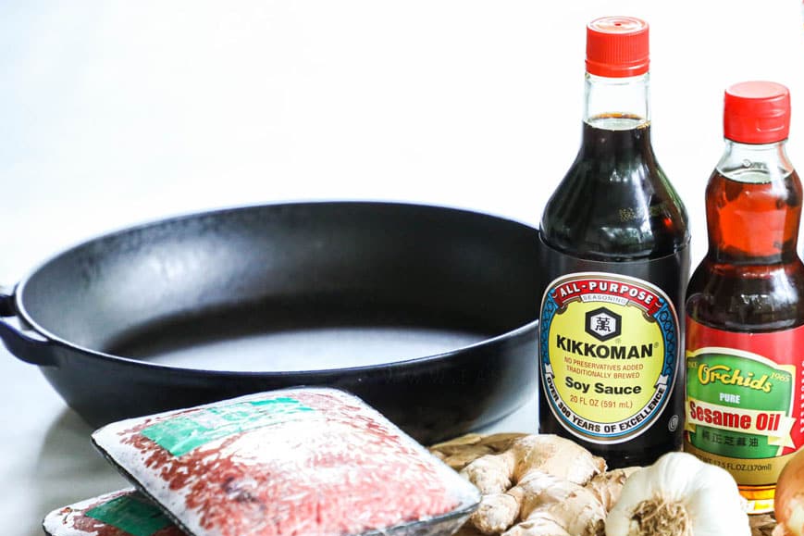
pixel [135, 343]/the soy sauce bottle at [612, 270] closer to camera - the soy sauce bottle at [612, 270]
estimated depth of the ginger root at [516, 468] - 40.6 inches
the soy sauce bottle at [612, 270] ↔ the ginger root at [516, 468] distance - 4.6 inches
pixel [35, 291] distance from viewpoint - 45.5 inches
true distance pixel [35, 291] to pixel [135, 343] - 3.2 inches
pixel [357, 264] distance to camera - 50.7 inches
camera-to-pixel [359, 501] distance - 35.3 inches
